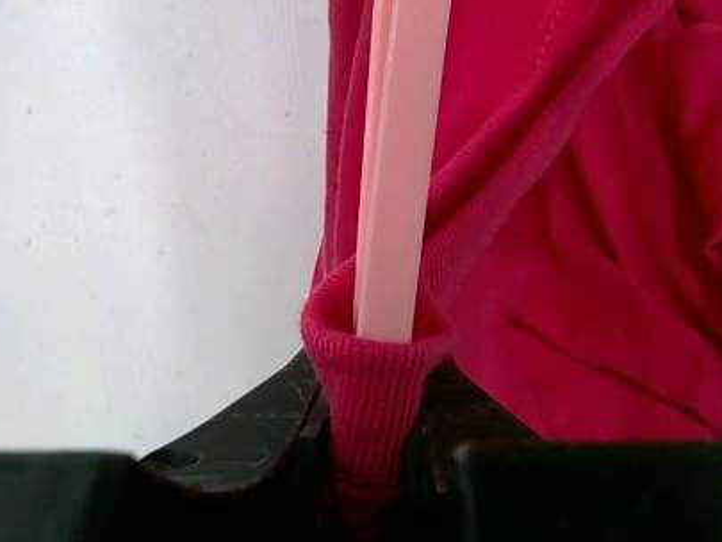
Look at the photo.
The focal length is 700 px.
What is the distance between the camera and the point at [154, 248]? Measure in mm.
That's 383mm.

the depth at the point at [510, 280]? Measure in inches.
It's about 11in away.

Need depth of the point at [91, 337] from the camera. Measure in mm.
That's 412mm.

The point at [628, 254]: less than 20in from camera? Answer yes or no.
yes

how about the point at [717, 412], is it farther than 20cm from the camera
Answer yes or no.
yes

